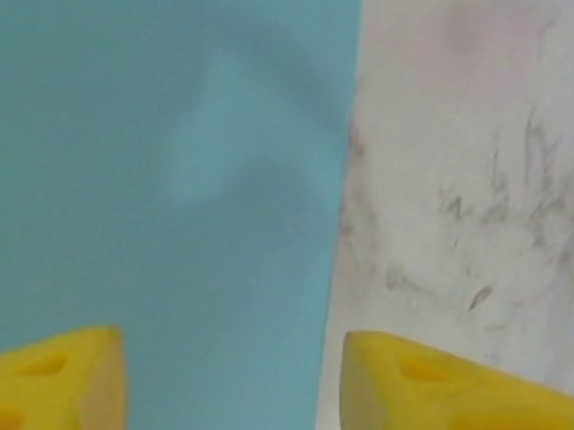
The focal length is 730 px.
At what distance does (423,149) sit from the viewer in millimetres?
195

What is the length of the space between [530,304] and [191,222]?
0.607 ft

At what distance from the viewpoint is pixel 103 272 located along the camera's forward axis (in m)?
0.123

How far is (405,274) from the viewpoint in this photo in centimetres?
20.4

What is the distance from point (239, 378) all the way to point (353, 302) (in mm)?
40

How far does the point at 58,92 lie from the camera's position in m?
0.107

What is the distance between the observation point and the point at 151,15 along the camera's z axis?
11.7 centimetres

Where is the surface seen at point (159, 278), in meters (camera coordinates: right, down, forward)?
(-0.023, 0.011, 0.134)

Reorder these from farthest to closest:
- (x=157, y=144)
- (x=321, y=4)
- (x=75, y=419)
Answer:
(x=321, y=4) > (x=157, y=144) > (x=75, y=419)

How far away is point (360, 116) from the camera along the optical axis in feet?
0.555

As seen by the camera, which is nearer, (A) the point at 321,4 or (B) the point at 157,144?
(B) the point at 157,144

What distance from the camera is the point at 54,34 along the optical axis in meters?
0.104

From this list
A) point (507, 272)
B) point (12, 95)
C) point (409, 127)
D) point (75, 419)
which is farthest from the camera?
point (507, 272)

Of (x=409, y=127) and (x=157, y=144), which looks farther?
(x=409, y=127)

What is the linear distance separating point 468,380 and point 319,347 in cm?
10.3

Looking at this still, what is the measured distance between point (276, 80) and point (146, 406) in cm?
6.8

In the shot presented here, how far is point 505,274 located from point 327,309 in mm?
102

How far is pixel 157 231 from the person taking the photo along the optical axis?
0.130 metres

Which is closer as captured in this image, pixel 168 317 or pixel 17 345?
pixel 17 345

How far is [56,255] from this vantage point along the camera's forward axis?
0.378ft

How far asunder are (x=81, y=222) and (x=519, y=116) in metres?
0.162

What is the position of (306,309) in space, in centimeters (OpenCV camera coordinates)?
(0.4, 2.2, 17.2)

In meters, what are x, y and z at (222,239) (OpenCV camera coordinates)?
(-0.013, 0.005, 0.144)
